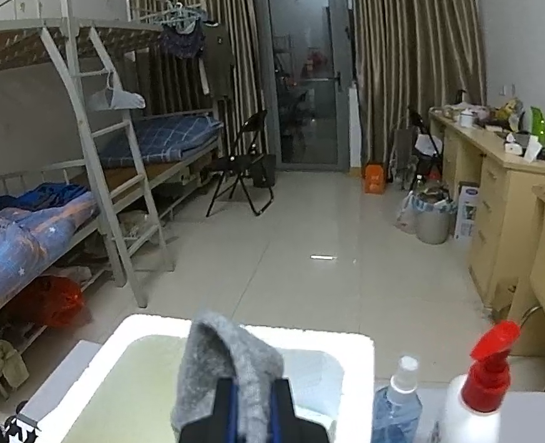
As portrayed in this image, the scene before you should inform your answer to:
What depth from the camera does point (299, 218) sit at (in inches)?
110.12

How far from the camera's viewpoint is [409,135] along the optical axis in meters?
2.967

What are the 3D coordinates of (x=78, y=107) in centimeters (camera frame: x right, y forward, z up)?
(-84.2, 150.3, 54.5)

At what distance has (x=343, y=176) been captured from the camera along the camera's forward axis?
369.8cm

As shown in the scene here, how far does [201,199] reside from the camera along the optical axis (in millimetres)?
3291

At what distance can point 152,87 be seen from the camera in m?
3.717

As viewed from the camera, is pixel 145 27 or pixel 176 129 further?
pixel 176 129

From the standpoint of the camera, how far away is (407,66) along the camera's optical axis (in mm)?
3149

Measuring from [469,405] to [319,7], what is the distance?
3837mm

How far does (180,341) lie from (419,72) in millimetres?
3545

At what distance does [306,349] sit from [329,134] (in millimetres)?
3718

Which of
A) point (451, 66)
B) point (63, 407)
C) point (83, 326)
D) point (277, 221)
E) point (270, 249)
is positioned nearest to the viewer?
point (63, 407)

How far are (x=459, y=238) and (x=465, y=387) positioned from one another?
7.833 ft

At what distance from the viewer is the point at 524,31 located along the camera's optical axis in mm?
1993

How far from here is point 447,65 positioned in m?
3.070

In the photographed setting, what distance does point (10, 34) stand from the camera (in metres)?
1.307

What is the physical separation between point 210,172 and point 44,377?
2.460 metres

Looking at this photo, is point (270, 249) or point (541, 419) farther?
point (270, 249)

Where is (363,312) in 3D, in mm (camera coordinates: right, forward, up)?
(430, 1725, -414)

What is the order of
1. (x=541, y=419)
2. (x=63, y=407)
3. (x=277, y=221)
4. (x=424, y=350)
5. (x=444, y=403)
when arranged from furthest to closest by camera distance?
(x=277, y=221)
(x=424, y=350)
(x=541, y=419)
(x=444, y=403)
(x=63, y=407)

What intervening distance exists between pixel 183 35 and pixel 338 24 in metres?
1.572

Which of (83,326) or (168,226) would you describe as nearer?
(83,326)

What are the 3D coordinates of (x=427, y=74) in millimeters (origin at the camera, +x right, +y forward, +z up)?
(1410, 3150, 1400)
